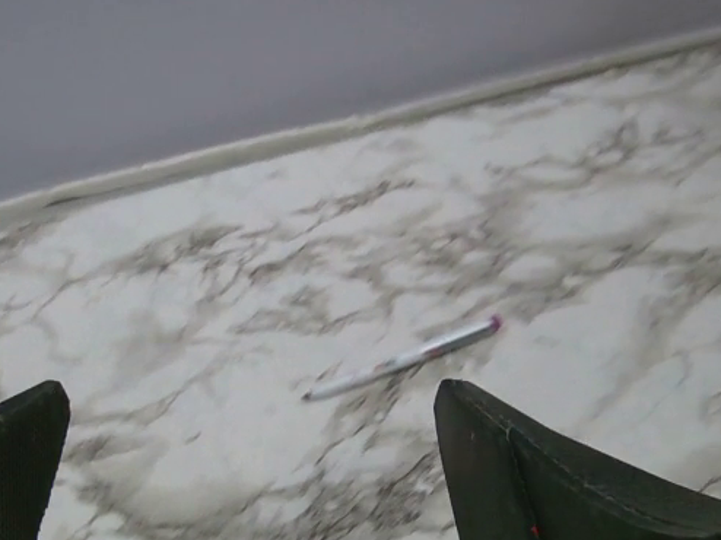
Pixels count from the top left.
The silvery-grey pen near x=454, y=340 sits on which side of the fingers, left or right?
Right

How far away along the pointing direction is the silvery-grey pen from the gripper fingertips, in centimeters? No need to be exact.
Approx. 15 cm

